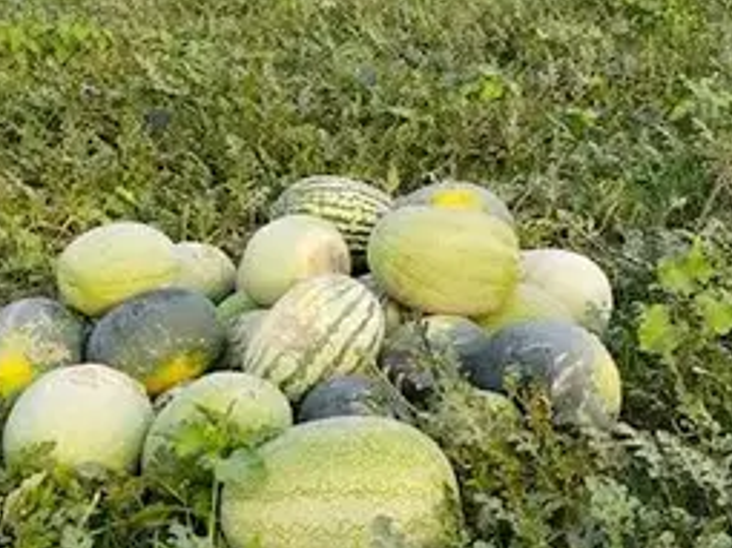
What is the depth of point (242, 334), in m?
2.660
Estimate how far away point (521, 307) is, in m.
2.777
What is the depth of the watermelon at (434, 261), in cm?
271.1
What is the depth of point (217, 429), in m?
2.279
